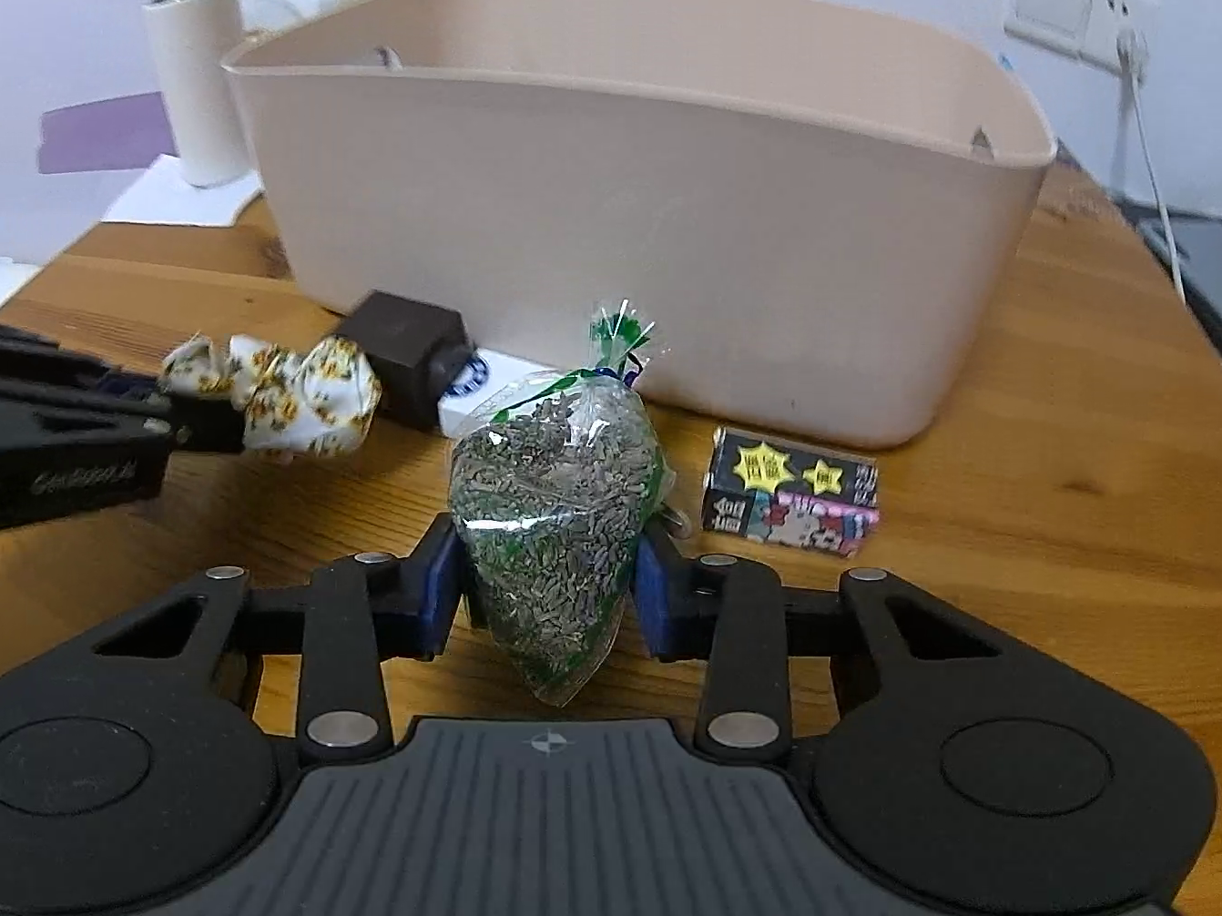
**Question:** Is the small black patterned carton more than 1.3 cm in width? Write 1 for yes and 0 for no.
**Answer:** 1

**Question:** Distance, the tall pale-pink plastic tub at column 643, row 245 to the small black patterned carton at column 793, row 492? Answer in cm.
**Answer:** 8.4 cm

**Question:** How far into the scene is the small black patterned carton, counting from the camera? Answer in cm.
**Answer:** 18.8 cm

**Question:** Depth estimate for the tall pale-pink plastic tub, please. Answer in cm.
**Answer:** 19.3 cm

